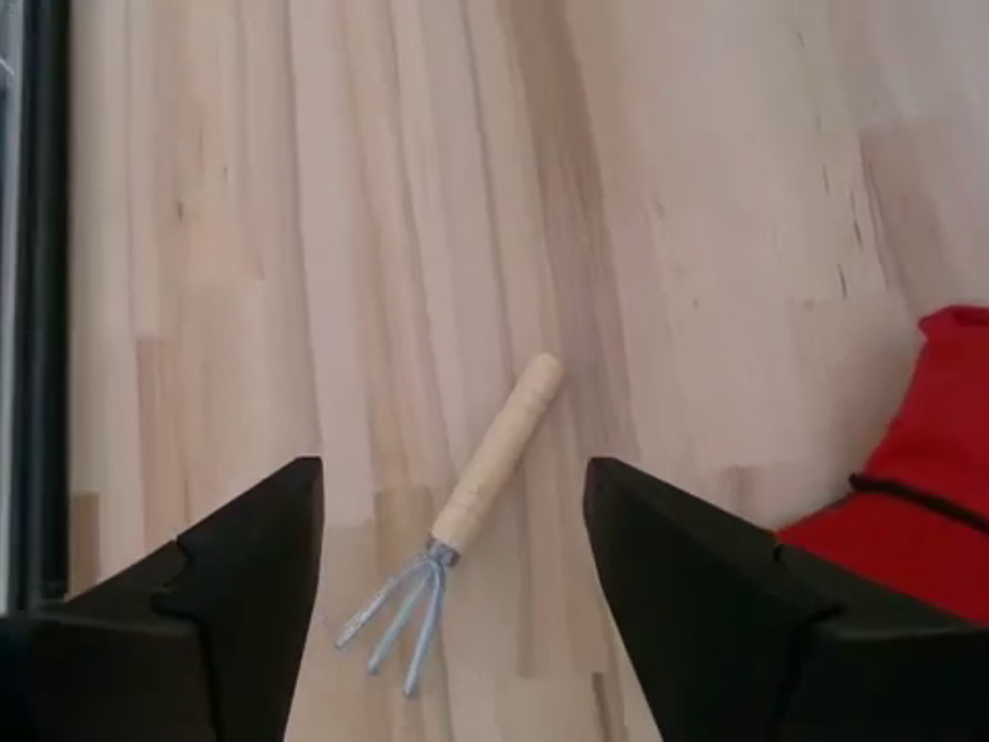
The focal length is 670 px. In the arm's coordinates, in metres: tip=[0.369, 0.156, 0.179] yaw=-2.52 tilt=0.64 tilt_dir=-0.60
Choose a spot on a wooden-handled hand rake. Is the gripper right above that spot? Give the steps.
Wooden-handled hand rake: pixel (452, 541)
Going straight down, the gripper lands at: (533, 525)
Offset right in the picture ≈ -0.031 m
Offset up in the picture ≈ -0.006 m
Picture right, in the arm's axes = (cos(yaw), sin(yaw)) = (cos(-2.52), sin(-2.52)) = (-0.813, -0.582)
Picture up, in the arm's axes = (-sin(yaw), cos(yaw)) = (0.582, -0.813)
Move = offset right × picture right + offset up × picture up = -0.031 × (-0.813, -0.582) + (-0.006) × (0.582, -0.813) = (0.022, 0.023) m
Target = tip + move = (0.369, 0.156) + (0.022, 0.023) = (0.391, 0.179) m
Distance to move = √(0.022² + 0.023²) = 0.032 m
Lined up (within 0.02 m)? 0.032 ≥ 0.02, so no
